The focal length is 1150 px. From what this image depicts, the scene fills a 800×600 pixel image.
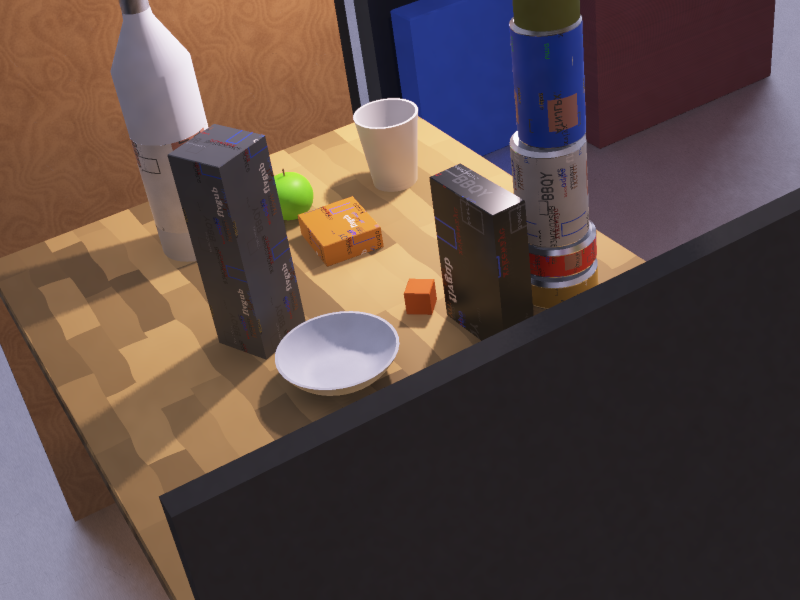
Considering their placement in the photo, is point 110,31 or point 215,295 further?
point 110,31

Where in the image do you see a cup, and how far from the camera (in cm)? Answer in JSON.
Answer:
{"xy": [390, 142], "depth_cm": 137.6}

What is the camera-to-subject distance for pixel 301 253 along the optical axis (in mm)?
1338

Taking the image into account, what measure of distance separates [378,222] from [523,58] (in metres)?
0.378

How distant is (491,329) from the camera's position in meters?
1.130

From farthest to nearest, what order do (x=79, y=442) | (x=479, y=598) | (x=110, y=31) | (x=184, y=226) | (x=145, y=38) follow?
(x=79, y=442), (x=110, y=31), (x=184, y=226), (x=145, y=38), (x=479, y=598)

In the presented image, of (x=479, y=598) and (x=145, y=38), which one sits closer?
(x=479, y=598)

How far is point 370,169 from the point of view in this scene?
1423 mm

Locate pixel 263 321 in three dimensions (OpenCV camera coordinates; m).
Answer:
(-0.138, 0.022, 1.159)

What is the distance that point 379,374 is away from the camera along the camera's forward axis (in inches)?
43.00

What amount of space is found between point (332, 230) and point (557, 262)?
0.289m

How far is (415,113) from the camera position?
138.3cm

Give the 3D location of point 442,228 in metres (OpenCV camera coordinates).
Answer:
(0.042, -0.070, 1.128)

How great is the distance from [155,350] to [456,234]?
0.353 meters

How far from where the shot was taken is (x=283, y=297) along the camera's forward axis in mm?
1177

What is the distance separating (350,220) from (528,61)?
1.176ft

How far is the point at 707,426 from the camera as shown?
2.784 feet

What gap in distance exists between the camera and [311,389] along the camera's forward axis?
1.084 meters
